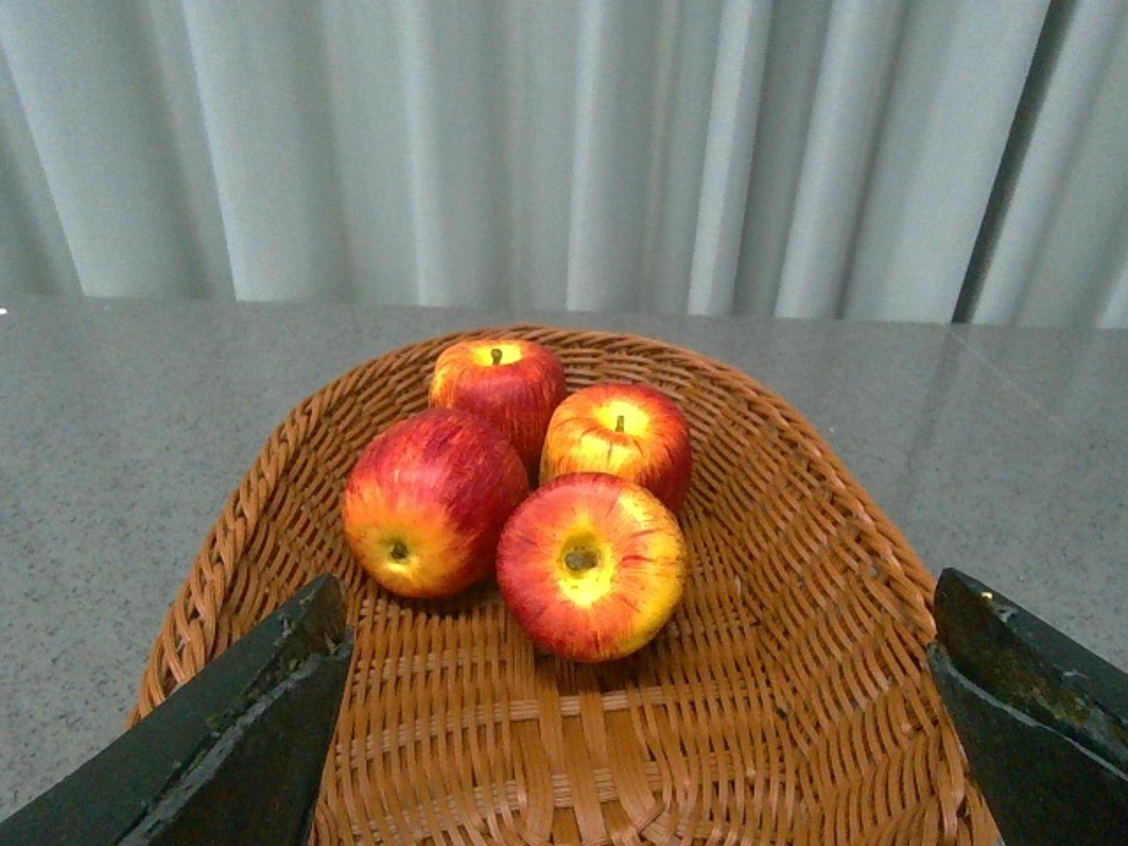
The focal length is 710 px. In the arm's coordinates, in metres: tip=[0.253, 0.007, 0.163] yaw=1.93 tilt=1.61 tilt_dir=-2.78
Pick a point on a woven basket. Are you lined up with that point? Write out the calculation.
Woven basket: at (781, 718)
Where the gripper would land if it went straight down: below the image
Offset right in the image ~ 0.074 m
Offset up in the image ~ 0.091 m
Image right, in the arm's axes = (cos(yaw), sin(yaw)) = (cos(1.93), sin(1.93)) = (-0.352, 0.936)
Image up, in the arm's axes = (-sin(yaw), cos(yaw)) = (-0.936, -0.352)
Move = offset right * image right + offset up * image up = 0.074 * (-0.352, 0.936) + 0.091 * (-0.936, -0.352) = (-0.111, 0.037) m
Goal = tip + move = (0.253, 0.007) + (-0.111, 0.037) = (0.142, 0.044) m
Distance to move = sqrt((-0.111)**2 + 0.037**2) = 0.117 m
Lined up (within 0.02 m)? 0.117 >= 0.02, so no
